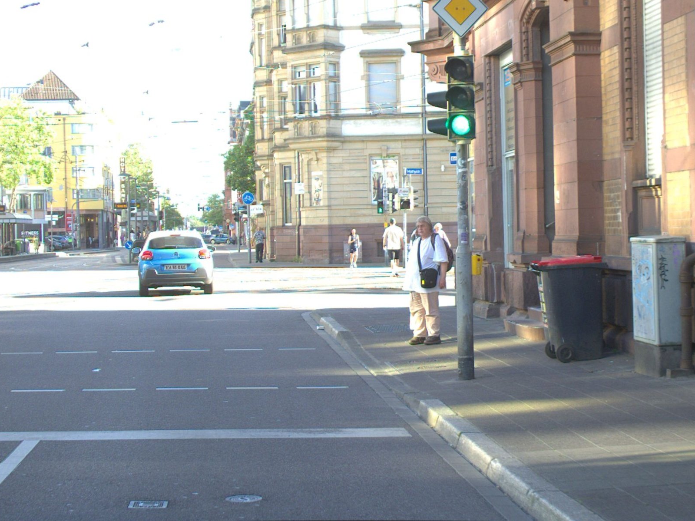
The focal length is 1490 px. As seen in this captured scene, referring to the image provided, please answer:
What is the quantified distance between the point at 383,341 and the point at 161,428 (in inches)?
319

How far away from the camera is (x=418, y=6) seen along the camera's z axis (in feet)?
212

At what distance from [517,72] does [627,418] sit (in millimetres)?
11442

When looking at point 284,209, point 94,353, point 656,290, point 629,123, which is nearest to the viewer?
point 656,290

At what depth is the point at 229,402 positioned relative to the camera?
13664mm

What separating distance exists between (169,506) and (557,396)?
5231 millimetres

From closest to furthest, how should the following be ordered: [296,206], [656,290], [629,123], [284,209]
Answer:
[656,290] < [629,123] < [296,206] < [284,209]

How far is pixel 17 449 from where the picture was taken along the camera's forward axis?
1060 centimetres

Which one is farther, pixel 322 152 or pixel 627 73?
pixel 322 152

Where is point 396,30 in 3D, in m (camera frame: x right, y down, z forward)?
(2.13, -9.94, 64.73)

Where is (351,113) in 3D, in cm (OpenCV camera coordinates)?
(19, -637, 6497)

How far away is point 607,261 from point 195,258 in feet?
59.0

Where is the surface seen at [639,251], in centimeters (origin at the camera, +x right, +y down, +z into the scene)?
(314, -10, 1599)

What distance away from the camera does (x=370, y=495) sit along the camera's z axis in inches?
352

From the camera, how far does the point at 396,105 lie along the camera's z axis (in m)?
65.0

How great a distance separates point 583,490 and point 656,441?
1843 millimetres

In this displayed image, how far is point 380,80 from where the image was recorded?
64.9 m

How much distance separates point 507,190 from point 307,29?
44658 millimetres

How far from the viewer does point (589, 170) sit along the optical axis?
1677 centimetres

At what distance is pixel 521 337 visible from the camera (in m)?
19.2

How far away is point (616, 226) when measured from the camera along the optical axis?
1678 cm

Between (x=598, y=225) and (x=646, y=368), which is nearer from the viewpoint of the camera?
(x=646, y=368)

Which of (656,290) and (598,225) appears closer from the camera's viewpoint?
(656,290)
